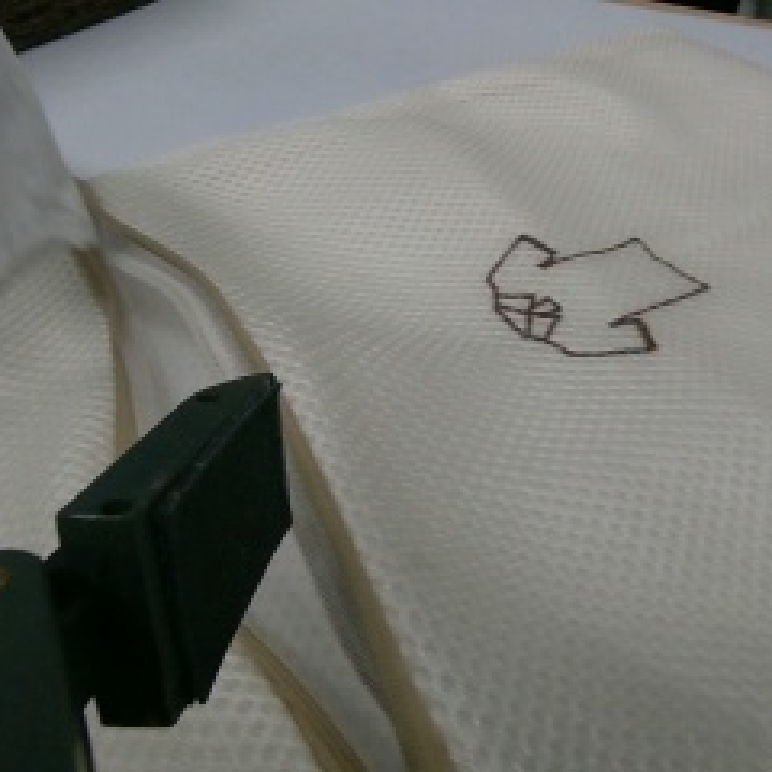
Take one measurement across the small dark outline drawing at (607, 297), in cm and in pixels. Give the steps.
True span ≈ 5.8 cm
Endpoints: (493, 294), (682, 299)
Span in the image = √((682 − 493)² + (299 − 294)²) = 189 px
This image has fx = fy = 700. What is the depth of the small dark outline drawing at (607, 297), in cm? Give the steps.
Distance from the camera = focal length × true span / span in the image = 700 × 5.8 / 189 = 21.5 cm
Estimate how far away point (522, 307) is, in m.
0.206
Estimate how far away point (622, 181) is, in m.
0.261
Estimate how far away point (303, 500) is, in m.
0.145
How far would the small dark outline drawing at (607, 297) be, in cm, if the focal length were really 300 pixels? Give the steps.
Distance from the camera = focal length × true span / span in the image = 300 × 5.8 / 189 = 9.2 cm
